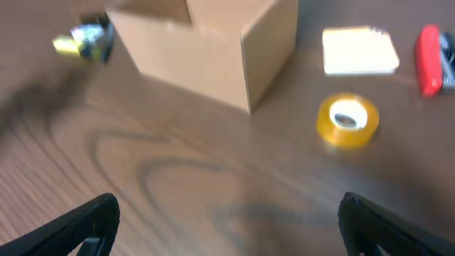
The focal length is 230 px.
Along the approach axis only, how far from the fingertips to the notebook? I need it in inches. 9
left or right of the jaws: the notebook right
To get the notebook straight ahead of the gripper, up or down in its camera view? up
